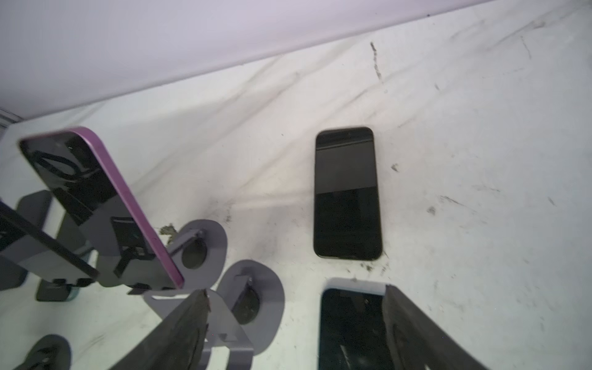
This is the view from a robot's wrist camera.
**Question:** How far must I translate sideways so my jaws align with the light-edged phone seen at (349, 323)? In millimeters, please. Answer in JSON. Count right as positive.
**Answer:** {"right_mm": 56}

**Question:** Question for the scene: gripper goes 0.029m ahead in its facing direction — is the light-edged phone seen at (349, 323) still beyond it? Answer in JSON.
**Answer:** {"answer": true}

